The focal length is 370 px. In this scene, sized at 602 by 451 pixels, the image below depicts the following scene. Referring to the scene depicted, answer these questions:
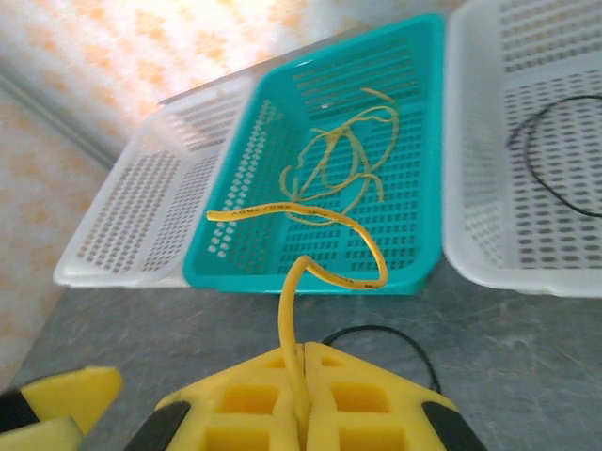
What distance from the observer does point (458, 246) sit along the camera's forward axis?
255mm

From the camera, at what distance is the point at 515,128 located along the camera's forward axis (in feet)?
1.323

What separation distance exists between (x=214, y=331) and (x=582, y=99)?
1.611 feet

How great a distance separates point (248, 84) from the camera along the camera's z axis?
55.8cm

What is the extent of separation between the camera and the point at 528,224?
340 millimetres

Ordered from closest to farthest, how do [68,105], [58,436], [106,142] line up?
[58,436] < [68,105] < [106,142]

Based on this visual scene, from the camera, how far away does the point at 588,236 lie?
31.1cm

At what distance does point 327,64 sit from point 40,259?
0.675 meters

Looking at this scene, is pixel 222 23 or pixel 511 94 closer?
pixel 511 94

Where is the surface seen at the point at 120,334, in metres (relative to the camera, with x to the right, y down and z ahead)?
(-0.273, 0.167, 0.541)

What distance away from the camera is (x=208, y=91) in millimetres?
609

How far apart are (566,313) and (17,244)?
86.8cm

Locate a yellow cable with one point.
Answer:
(310, 211)

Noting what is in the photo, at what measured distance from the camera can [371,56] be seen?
1.571 feet

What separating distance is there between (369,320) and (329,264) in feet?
0.272

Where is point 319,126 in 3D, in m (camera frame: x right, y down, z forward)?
(0.023, -0.150, 0.573)

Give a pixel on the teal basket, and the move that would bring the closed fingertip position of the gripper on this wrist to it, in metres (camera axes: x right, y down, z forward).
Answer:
(419,122), offset (0.151, -0.168, 0.393)

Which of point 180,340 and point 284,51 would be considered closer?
point 180,340

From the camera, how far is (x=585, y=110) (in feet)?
1.231
